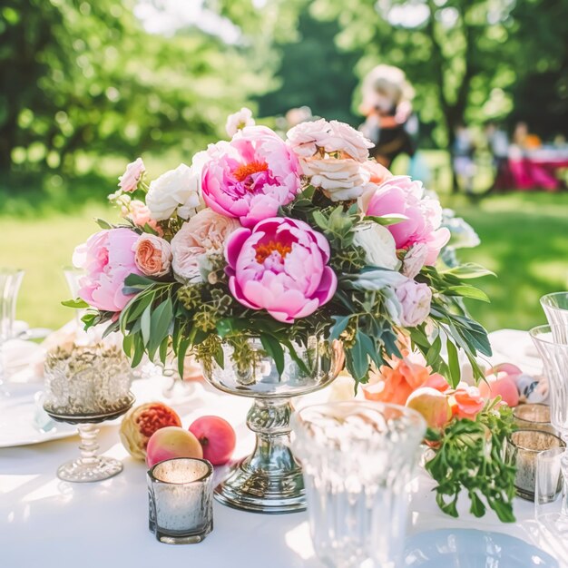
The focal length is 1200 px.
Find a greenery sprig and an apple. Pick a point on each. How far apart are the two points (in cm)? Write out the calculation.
Greenery sprig: pixel (474, 463), depth ≈ 110.0 cm
Apple: pixel (171, 445), depth ≈ 125.6 cm
Gap in the image plane ≈ 29.3 cm
Depth gap = 125.6 − 110.0 = 15.6 cm
Total distance = √(gap in the image plane² + depth gap²) = √(29.3² + 15.6²) = 33.2 cm
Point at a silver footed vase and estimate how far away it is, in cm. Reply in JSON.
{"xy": [270, 421], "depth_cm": 125.8}
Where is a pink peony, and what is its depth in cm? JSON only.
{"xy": [280, 269], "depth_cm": 110.4}
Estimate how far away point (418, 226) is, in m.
1.198
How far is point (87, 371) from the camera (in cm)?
126.6
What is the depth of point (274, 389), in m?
1.205
